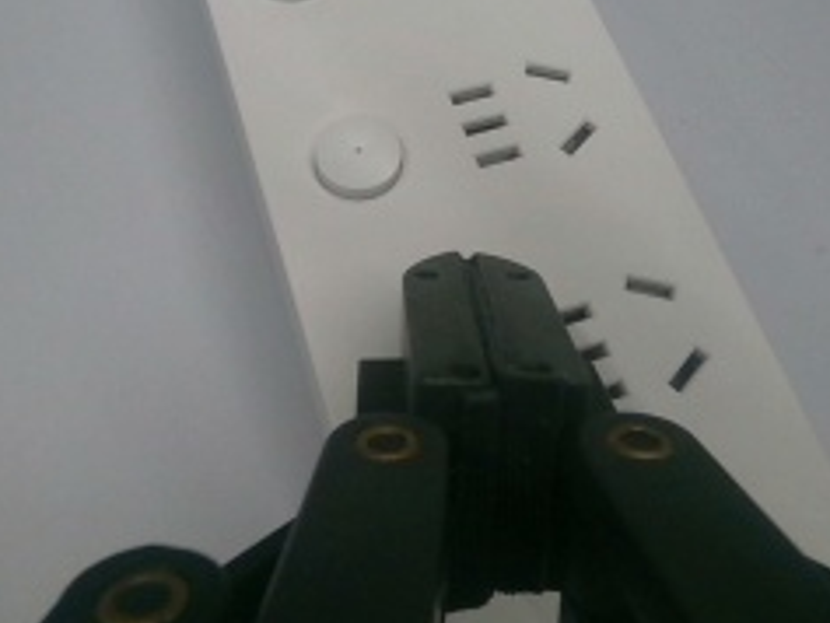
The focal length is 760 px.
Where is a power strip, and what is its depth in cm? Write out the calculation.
Pixel: (450, 127)
Opposite edges: (300, 319), (655, 137)
Span in pixels = √((655 − 300)² + (319 − 137)²) = 399 px
True span ≈ 6.6 cm
Depth = focal length × true span ÷ span in pixels = 760 × 6.6 ÷ 399 = 12.6 cm
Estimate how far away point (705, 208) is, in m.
0.159
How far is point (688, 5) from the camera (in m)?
0.179
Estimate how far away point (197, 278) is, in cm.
14.9
